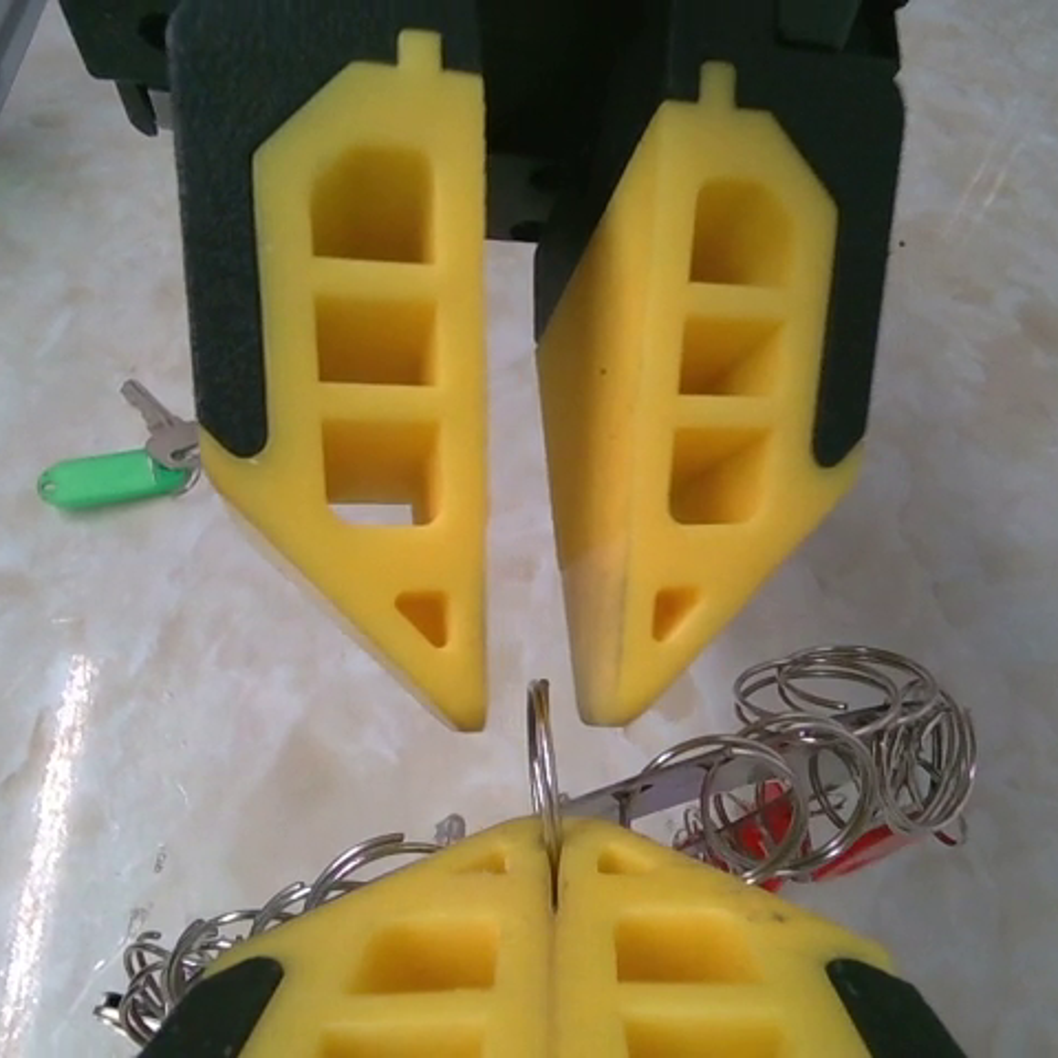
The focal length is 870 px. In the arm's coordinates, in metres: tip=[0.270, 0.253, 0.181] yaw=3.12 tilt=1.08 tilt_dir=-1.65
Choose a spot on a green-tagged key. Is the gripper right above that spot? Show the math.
Green-tagged key: at (84, 483)
Spot straight below the gripper: (488, 1038)
Error right in the picture ≈ -0.148 m
Error up in the picture ≈ 0.166 m
Picture right, in the arm's axes = (cos(yaw), sin(yaw)) = (cos(3.12), sin(3.12)) = (-1.000, 0.022)
Picture up, in the arm's axes = (-sin(yaw), cos(yaw)) = (-0.022, -1.000)
Move = error right × picture right + error up × picture up = -0.148 × (-1.000, 0.022) + 0.166 × (-0.022, -1.000) = (0.144, -0.169) m
New position = tip + move = (0.270, 0.253) + (0.144, -0.169) = (0.414, 0.084) m
Distance to move = √(0.144² + (-0.169)²) = 0.222 m
Lined up (within 0.02 m)? 0.222 ≥ 0.02, so no
